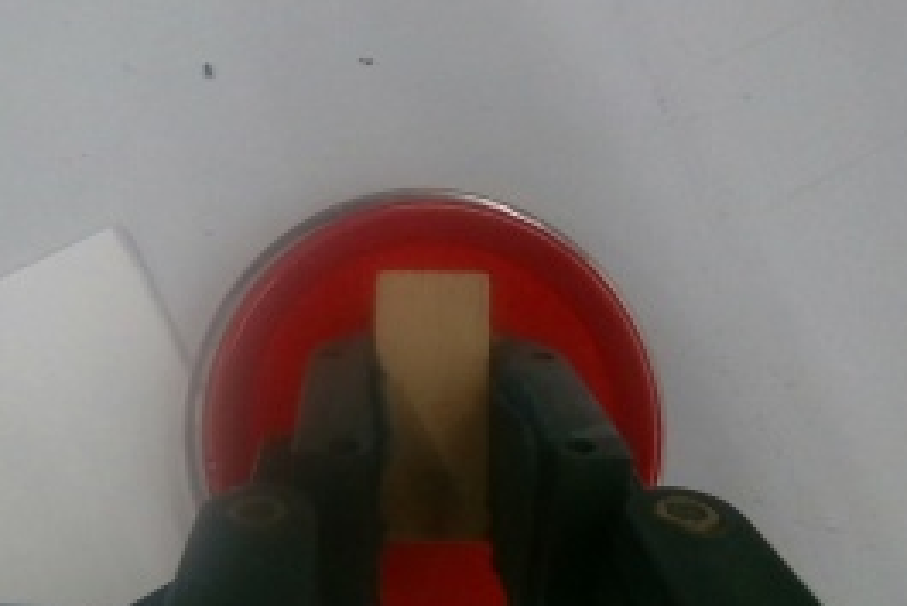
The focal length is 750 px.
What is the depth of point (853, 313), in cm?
14.9
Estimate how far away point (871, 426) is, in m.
0.148
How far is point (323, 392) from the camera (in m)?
0.086
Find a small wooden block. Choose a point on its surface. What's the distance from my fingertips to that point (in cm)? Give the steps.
Where the fingertips would meet: at (427, 419), depth ≈ 11.2 cm
Small wooden block: at (432, 303), depth ≈ 9.2 cm
Forward = object depth − fingertip depth = 9.2 − 11.2 = -2.0 cm
Right of the fingertips ≈ -0.1 cm
Down from the fingertips ≈ -1.6 cm
Total distance = √(forward² + right² + down²) = √((-2.0)² + (-0.1)² + (-1.6)²) = 2.6 cm
